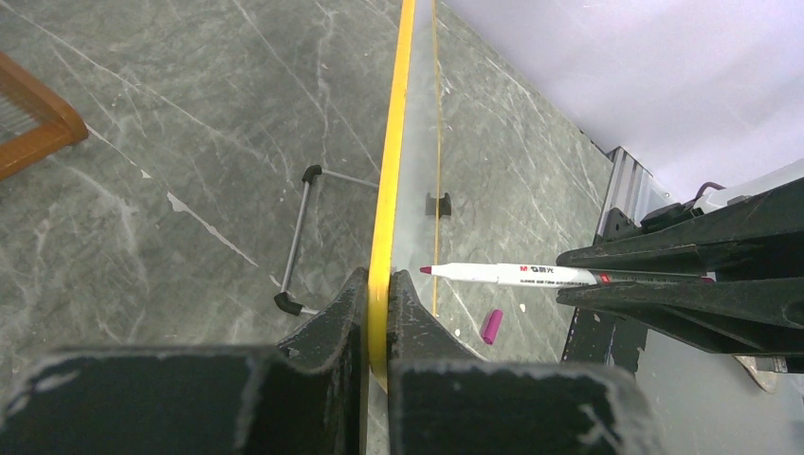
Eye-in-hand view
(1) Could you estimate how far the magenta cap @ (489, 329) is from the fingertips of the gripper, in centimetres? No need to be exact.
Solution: 33 cm
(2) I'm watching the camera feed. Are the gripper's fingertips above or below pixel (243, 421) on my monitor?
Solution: above
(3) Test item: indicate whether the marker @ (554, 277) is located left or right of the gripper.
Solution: right
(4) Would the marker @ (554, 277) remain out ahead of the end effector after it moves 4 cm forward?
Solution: nope
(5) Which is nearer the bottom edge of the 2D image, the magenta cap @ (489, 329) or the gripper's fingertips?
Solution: the magenta cap @ (489, 329)
